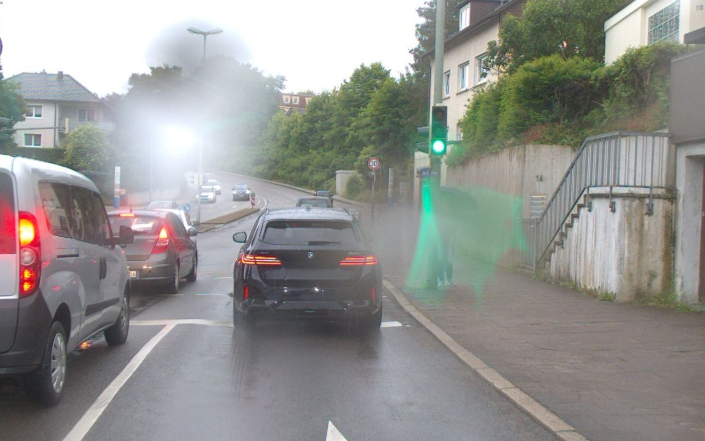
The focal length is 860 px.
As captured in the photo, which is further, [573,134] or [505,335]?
[573,134]

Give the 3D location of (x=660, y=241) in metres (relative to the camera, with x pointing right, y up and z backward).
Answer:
(4.77, -0.30, -13.56)

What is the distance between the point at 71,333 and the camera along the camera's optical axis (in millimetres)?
6771

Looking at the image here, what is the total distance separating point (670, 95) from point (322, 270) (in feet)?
28.7

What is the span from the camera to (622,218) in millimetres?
13579

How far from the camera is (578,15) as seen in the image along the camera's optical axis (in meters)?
22.2

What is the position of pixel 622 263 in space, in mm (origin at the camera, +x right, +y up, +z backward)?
(4197, -640, -13574)

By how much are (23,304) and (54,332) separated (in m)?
0.34

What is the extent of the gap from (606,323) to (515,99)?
9.97 metres

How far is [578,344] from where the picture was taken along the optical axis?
965 centimetres

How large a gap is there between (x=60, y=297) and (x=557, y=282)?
12.1 meters

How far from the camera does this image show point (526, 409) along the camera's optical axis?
6.66 m

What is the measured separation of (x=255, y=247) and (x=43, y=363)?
3841mm

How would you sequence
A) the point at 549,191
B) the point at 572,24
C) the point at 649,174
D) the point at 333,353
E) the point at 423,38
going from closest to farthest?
the point at 333,353 < the point at 649,174 < the point at 549,191 < the point at 572,24 < the point at 423,38

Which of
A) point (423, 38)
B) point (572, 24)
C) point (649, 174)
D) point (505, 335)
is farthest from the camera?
point (423, 38)

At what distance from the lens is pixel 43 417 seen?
5.97m

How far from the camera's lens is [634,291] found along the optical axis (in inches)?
533

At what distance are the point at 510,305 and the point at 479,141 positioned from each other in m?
12.8

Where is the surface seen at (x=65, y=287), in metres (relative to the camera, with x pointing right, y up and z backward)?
(-2.17, -0.48, -6.42)

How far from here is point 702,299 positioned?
13.2 metres

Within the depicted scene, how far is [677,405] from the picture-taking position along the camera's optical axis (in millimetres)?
6718

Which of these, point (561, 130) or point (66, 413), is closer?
point (66, 413)

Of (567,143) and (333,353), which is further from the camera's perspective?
(567,143)
